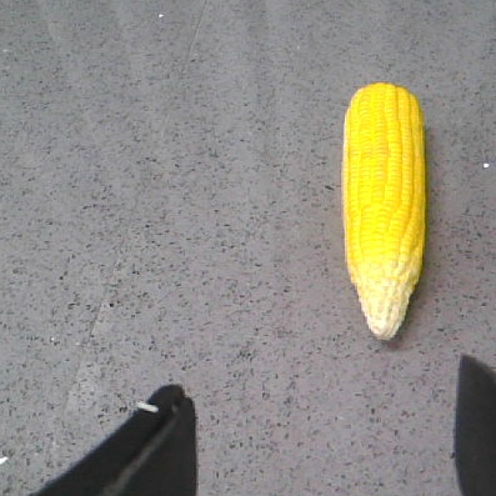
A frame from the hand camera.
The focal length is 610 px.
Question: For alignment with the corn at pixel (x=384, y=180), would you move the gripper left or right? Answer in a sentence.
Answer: In this image, the corn at pixel (x=384, y=180) sits on the gripper's right.

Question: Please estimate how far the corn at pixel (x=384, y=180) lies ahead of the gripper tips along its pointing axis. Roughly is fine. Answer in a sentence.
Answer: Along the gripper's pointing direction, the corn at pixel (x=384, y=180) lies ahead of the fingertips by 23 centimeters.

